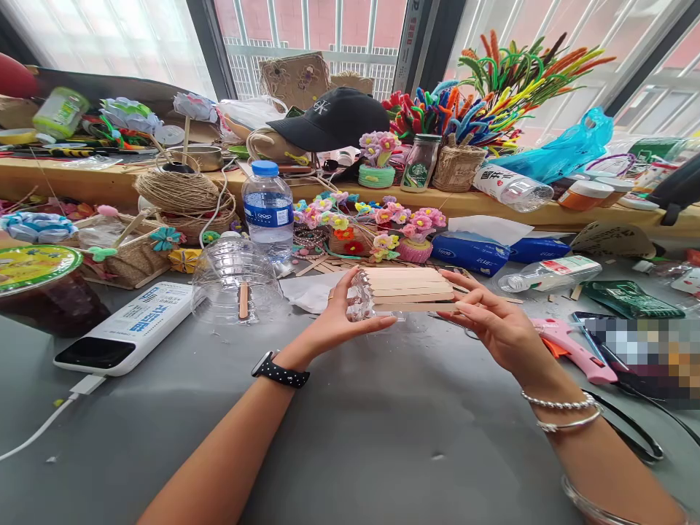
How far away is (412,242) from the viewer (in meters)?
0.444

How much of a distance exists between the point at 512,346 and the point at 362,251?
315 mm

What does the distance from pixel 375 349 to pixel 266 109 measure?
2.592 feet

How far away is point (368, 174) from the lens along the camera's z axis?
1.409 feet

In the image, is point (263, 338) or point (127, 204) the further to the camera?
point (127, 204)

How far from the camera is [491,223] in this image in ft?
1.366

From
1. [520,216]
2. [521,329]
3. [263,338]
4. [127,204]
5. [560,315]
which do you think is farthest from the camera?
[127,204]

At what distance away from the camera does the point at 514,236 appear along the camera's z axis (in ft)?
1.329

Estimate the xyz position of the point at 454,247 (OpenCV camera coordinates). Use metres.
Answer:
(0.206, -0.040, 0.446)

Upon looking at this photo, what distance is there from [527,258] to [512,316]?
35.4 cm

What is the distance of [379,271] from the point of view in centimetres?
26.9

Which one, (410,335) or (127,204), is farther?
(127,204)

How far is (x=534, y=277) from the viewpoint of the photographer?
1.297ft

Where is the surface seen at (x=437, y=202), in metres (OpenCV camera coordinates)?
(0.168, -0.154, 0.435)

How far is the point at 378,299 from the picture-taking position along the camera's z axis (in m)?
0.235

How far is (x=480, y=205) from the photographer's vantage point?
444mm

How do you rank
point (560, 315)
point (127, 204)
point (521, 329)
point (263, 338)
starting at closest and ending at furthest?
1. point (521, 329)
2. point (263, 338)
3. point (560, 315)
4. point (127, 204)

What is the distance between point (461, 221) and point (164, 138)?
81.5 cm

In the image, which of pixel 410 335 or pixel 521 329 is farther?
pixel 410 335

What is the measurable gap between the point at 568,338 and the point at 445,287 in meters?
0.226

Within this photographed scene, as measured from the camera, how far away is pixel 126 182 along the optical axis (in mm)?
491

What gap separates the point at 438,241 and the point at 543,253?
0.225 m

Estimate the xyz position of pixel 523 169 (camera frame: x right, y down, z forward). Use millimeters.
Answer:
(364, -259, 468)
